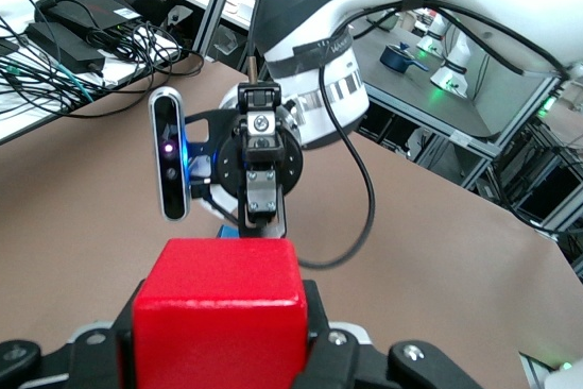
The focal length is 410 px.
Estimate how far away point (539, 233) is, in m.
1.195
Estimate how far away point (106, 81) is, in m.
0.954
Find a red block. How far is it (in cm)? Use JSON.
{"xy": [220, 305], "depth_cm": 11.1}
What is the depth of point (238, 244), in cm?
14.7
